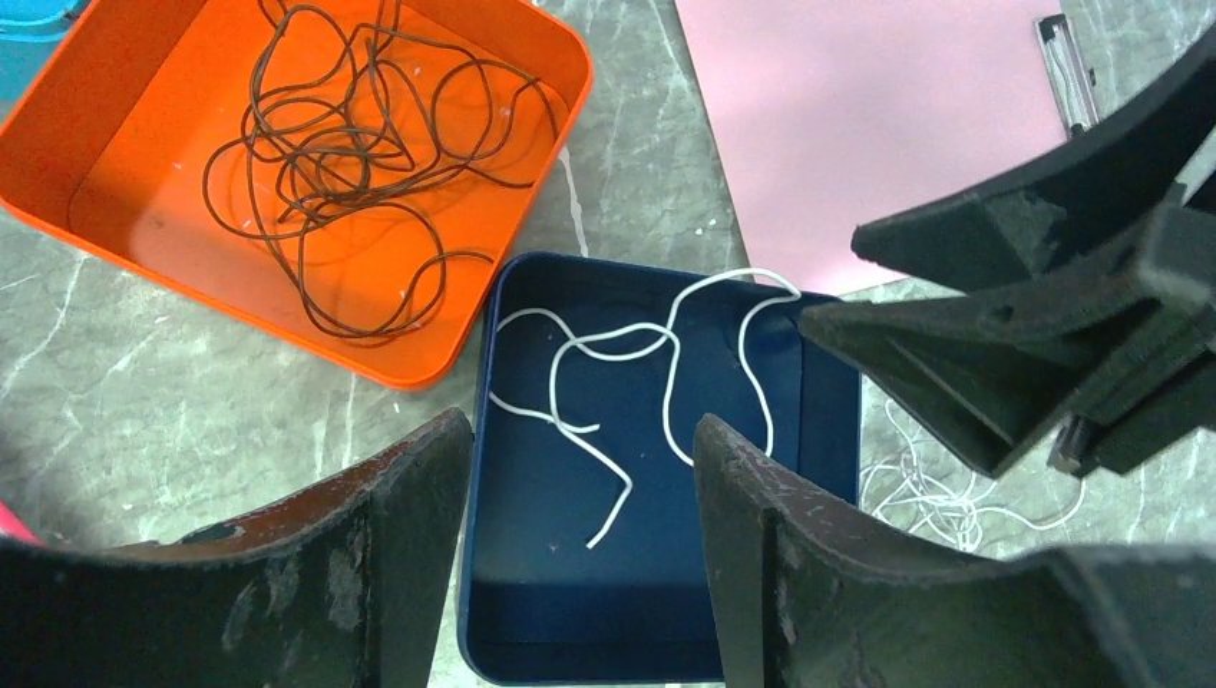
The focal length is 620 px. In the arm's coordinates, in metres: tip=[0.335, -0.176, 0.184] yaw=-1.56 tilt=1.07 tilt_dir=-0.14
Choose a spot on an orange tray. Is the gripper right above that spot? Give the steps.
Orange tray: pixel (128, 111)
Going straight down, the gripper lands at: (502, 432)
Gap right in the image: about -0.178 m
Gap up in the image: about 0.143 m
Image right, in the arm's axes = (cos(yaw), sin(yaw)) = (cos(-1.56), sin(-1.56)) = (0.011, -1.000)
Image up, in the arm's axes = (-sin(yaw), cos(yaw)) = (1.000, 0.011)
Move = gap right * image right + gap up * image up = -0.178 * (0.011, -1.000) + 0.143 * (1.000, 0.011) = (0.141, 0.180) m
Target = tip + move = (0.335, -0.176) + (0.141, 0.180) = (0.476, 0.004) m
Distance to move = sqrt(0.141^2 + 0.180^2) = 0.229 m
Lined up (within 0.02 m)? 0.229 >= 0.02, so no
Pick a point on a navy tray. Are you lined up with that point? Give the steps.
Navy tray: pixel (575, 615)
Going straight down, the gripper lands at: (502, 432)
Gap right in the image: about 0.041 m
Gap up in the image: about -0.091 m
Image right, in the arm's axes = (cos(yaw), sin(yaw)) = (cos(-1.56), sin(-1.56)) = (0.011, -1.000)
Image up, in the arm's axes = (-sin(yaw), cos(yaw)) = (1.000, 0.011)
Move = gap right * image right + gap up * image up = 0.041 * (0.011, -1.000) + (-0.091) * (1.000, 0.011) = (-0.091, -0.042) m
Target = tip + move = (0.335, -0.176) + (-0.091, -0.042) = (0.244, -0.218) m
Distance to move = sqrt((-0.091)^2 + (-0.042)^2) = 0.100 m
Lined up (within 0.02 m)? 0.100 >= 0.02, so no
